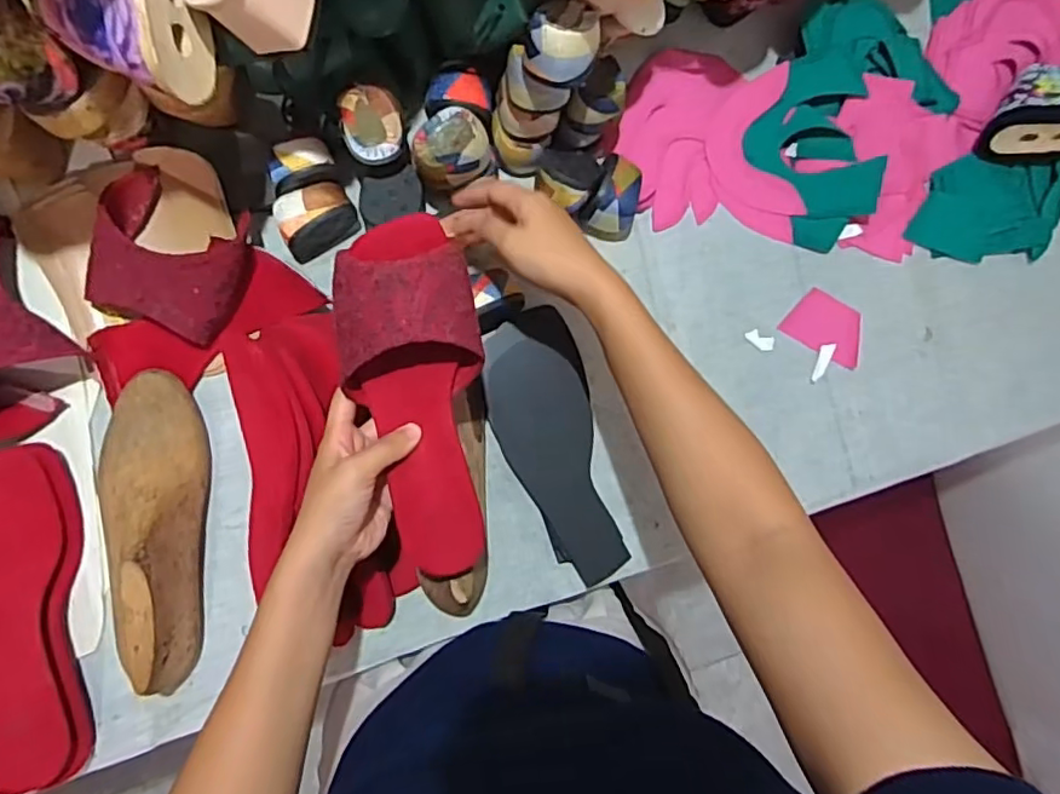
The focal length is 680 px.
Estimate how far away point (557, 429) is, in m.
0.584
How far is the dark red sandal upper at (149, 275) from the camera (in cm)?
52.7
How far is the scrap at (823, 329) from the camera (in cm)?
64.4
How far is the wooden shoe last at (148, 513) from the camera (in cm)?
51.3
